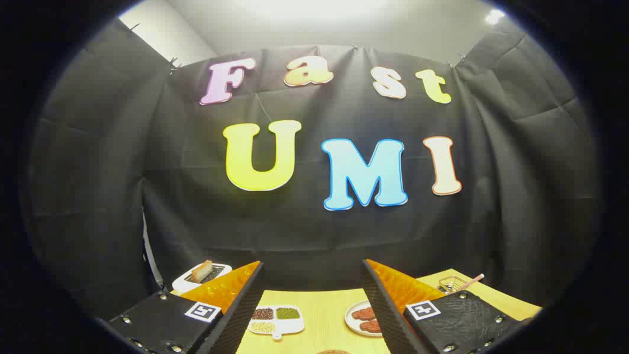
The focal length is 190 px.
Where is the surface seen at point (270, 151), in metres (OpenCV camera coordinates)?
(-0.161, -0.108, 0.695)

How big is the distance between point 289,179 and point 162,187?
56.3 cm

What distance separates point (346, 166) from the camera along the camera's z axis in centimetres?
68.8

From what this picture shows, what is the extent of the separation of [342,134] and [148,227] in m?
0.97

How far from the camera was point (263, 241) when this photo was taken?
64.6 cm

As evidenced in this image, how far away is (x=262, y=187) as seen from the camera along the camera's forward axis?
0.67 m

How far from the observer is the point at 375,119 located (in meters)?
0.73

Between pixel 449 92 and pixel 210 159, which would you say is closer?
pixel 210 159

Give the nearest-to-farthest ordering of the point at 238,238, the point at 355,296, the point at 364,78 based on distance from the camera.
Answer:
the point at 355,296 < the point at 238,238 < the point at 364,78

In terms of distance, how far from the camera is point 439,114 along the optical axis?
0.77 metres

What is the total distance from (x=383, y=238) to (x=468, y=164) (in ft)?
1.97

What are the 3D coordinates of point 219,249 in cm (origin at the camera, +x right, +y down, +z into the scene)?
(-36.7, 31.4, 63.5)

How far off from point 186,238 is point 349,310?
0.67m

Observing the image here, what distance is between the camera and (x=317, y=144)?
70.2cm

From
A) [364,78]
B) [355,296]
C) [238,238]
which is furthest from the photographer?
[364,78]

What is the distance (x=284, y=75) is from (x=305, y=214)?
68.1 centimetres

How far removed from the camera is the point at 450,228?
0.68 m

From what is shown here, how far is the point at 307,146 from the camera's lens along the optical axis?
700 mm

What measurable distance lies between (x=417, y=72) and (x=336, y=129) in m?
0.67

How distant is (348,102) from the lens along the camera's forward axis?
2.429ft

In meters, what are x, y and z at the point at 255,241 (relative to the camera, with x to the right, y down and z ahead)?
(-0.214, 0.263, 0.646)

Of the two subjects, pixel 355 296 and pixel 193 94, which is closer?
pixel 355 296

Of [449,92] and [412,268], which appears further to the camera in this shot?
[449,92]
